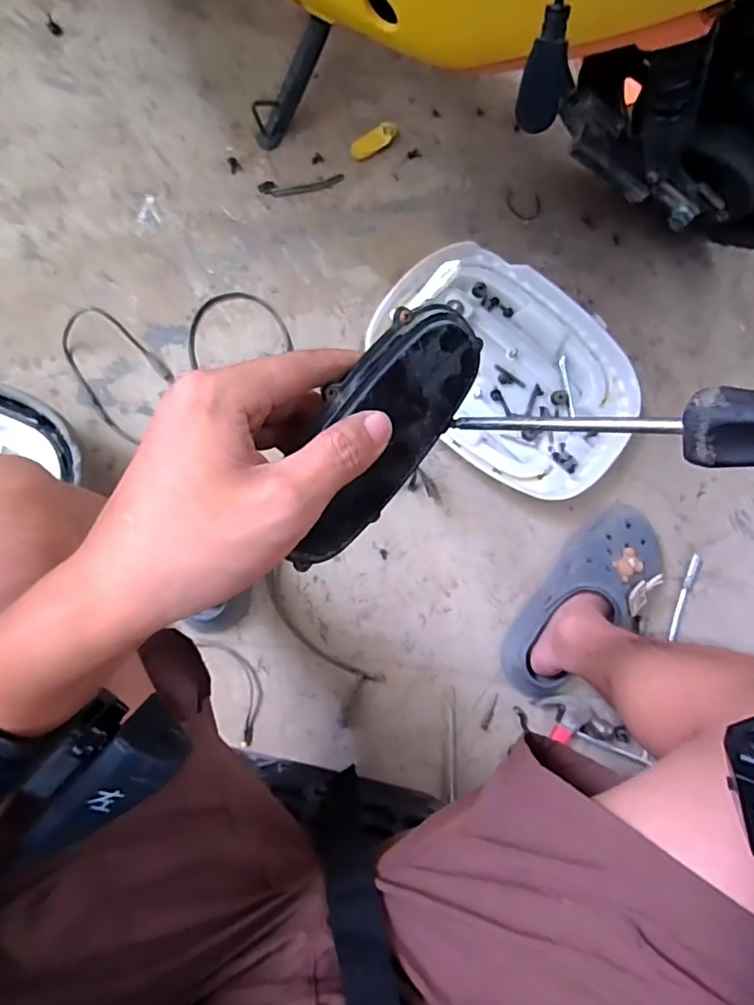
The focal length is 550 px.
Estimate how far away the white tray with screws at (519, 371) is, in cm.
74.7
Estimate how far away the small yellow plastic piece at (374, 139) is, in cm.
78.4
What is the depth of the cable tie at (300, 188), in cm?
76.8
